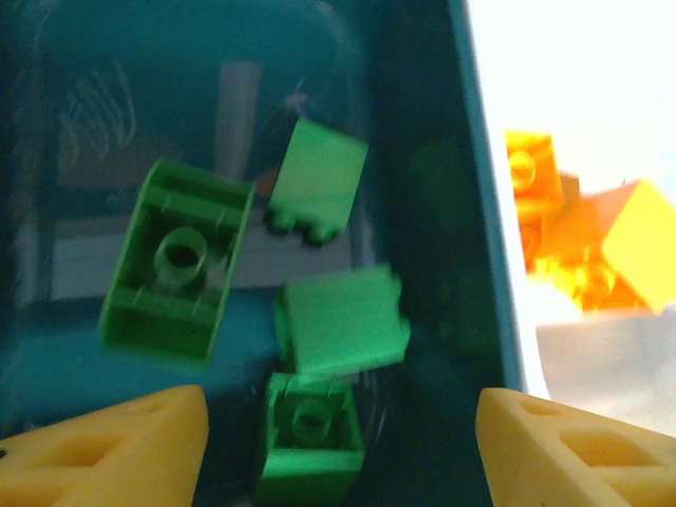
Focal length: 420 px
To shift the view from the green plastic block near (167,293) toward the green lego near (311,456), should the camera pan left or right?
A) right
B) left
A)
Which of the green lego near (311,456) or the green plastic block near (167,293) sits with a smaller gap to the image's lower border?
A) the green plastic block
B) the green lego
B)
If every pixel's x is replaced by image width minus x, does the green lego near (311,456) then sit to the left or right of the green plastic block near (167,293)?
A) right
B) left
B)
